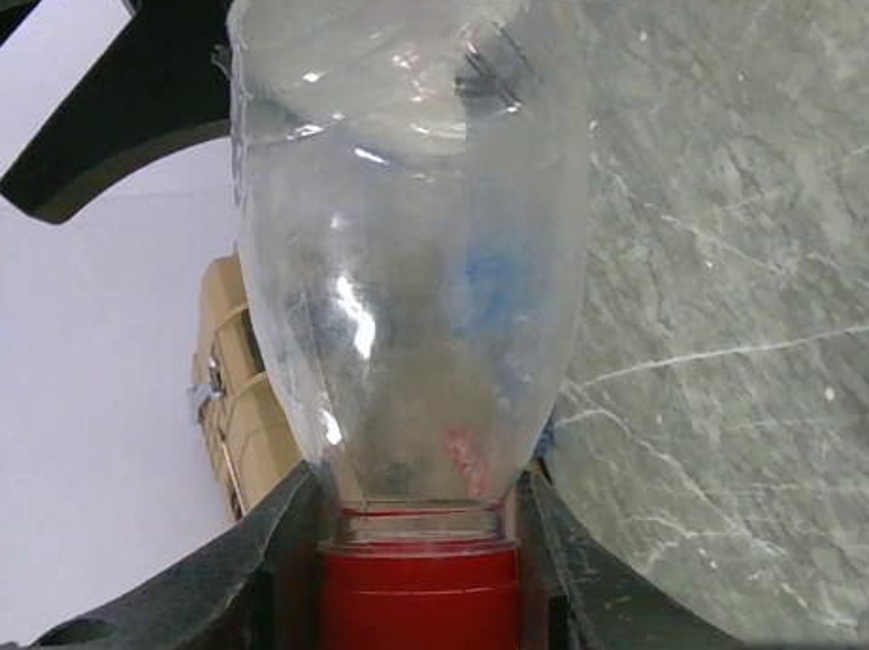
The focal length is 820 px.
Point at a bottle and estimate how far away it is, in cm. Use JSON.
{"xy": [408, 91], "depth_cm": 11.0}
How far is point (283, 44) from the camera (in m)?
0.11
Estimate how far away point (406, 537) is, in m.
0.12
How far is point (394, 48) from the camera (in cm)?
11.0
